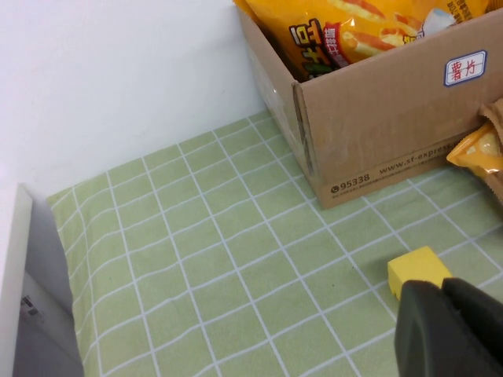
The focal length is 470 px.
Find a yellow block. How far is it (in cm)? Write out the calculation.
Pixel: (420, 265)
Opposite edges: (388, 281), (442, 263)
Apparent span = √((442 − 388)² + (281 − 263)²) = 57 px
True span ≈ 4.7 cm
Distance from the camera = focal length × true span ÷ apparent span = 470 × 4.7 ÷ 57 = 38.8 cm
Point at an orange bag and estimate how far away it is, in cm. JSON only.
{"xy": [322, 35], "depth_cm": 46.0}
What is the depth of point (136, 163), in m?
0.647
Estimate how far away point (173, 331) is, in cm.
44.1
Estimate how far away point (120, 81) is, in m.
0.596
